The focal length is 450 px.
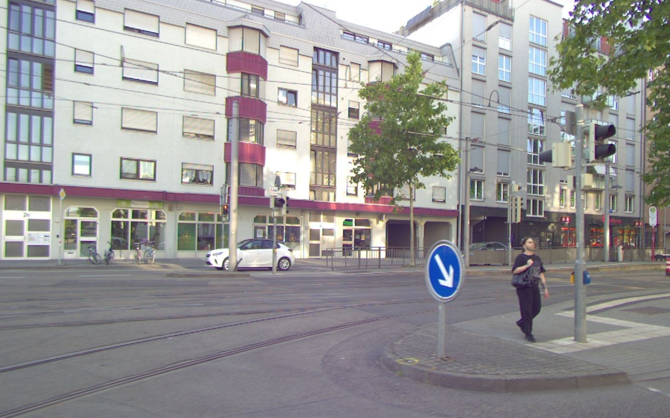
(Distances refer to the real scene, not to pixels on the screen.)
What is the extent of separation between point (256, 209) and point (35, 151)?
41.3ft

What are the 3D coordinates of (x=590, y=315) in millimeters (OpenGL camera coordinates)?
(4891, -1970, -8487)

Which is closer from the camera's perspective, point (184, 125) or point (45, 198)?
point (45, 198)

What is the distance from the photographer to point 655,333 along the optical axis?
697 centimetres

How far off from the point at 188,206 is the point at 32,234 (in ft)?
27.1

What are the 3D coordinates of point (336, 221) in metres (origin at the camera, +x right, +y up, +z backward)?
(0.11, -0.90, -32.49)

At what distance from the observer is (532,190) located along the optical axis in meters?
43.3

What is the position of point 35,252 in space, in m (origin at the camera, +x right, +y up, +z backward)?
(-15.94, -2.21, -23.48)

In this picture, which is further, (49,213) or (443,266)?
(49,213)

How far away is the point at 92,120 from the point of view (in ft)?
82.1

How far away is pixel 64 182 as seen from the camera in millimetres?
23234

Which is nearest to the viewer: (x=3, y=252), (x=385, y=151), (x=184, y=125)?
(x=385, y=151)

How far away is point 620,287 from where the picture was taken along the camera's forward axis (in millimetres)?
13663

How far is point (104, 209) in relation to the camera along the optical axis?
2514 cm

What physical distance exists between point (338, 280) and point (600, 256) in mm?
22175

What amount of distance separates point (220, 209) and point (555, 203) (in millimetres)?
34931

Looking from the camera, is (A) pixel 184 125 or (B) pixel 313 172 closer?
(A) pixel 184 125

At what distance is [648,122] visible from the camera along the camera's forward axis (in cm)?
937

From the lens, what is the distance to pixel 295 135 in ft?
102

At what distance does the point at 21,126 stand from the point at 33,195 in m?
6.70

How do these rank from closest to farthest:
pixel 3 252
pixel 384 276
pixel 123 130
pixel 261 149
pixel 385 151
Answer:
pixel 384 276
pixel 385 151
pixel 3 252
pixel 123 130
pixel 261 149

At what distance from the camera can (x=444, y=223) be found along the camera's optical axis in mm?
38549

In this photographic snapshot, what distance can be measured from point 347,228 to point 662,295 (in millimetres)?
26478
